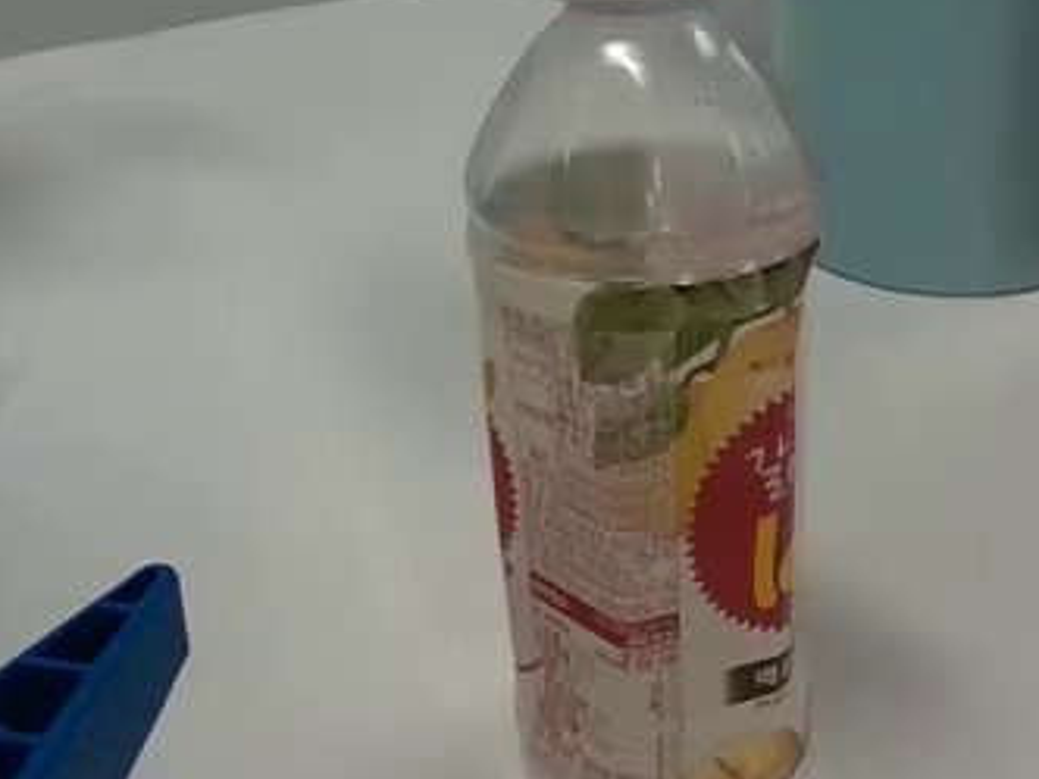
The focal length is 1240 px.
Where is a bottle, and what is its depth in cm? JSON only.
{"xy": [643, 242], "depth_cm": 20.5}
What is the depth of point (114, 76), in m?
0.840
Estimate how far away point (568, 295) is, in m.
0.210
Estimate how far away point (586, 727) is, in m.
0.252
